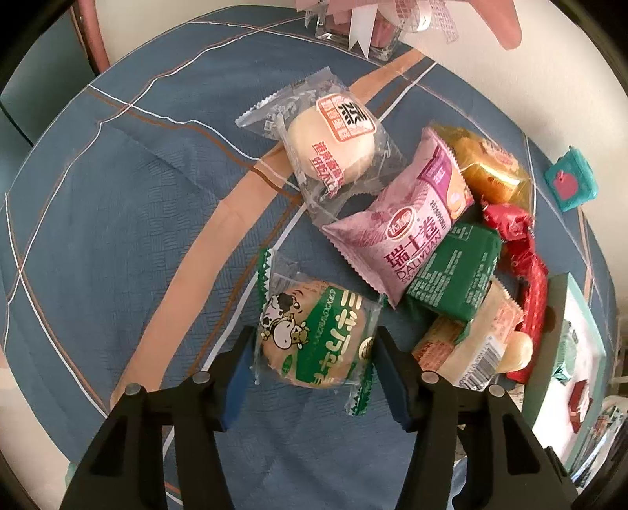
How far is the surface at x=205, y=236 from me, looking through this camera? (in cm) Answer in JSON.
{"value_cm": 13.3}

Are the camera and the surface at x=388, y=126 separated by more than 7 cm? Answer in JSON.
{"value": true}

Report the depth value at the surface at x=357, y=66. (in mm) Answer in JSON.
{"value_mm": 199}

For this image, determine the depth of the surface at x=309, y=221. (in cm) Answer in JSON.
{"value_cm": 14.5}

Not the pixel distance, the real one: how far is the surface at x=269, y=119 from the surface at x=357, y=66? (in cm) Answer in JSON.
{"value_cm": 17.9}

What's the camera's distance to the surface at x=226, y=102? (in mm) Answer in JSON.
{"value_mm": 161}

